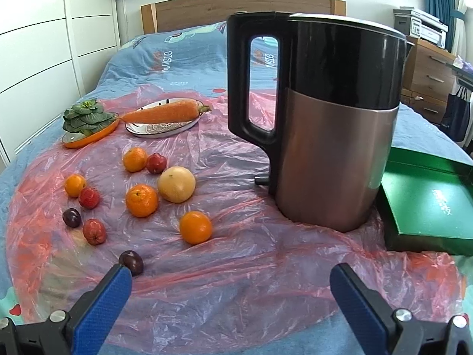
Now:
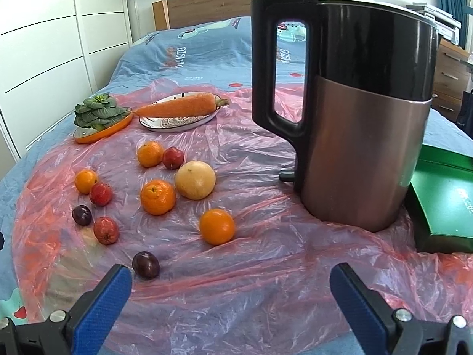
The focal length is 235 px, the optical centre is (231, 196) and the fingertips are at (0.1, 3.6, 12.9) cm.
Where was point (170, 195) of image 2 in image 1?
[153, 199]
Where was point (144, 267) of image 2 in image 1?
[129, 264]
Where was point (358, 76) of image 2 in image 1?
[326, 87]
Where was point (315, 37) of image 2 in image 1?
[285, 51]
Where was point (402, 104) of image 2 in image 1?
[368, 113]
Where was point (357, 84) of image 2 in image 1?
[324, 96]
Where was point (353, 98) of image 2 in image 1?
[320, 109]
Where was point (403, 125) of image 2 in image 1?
[370, 133]
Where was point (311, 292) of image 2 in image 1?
[280, 286]
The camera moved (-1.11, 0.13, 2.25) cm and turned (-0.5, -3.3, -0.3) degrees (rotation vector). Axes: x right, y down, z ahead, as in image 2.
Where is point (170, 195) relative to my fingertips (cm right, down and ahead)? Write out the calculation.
Same point in image 1: (153, 199)
Lens distortion: small
Corrected for the turn = (153, 199) rotated by (0.5, 3.3, 0.3) degrees = (168, 197)
Disparity in x = 168 - 170 = -2 px, too small to triangulate
Depth ≈ 28.5 cm
Right of the camera = (x - centre x) × depth / focal length = (170 - 231) × 28.5 / 235 = -7.4 cm
Down from the camera = (y - centre y) × depth / focal length = (195 - 196) × 28.5 / 235 = -0.1 cm
Offset = (right, down, depth) - fingertips = (-7.4, -0.1, 28.5) - (0.1, 3.6, 12.9) = (-7.5, -3.7, 15.6) cm
Would the fingertips close on that exact spot? no
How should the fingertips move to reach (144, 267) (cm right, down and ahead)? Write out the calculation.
Same point in image 1: (129, 264)
Lens distortion: too large to triangulate
Depth ≈ 21.2 cm
Right of the camera ≈ -8.5 cm
Down from the camera ≈ 6.9 cm
Offset = (right, down, depth) - fingertips = (-8.5, 6.9, 21.2) - (0.1, 3.6, 12.9) = (-8.6, 3.3, 8.3) cm
Would the fingertips close on that exact spot? no
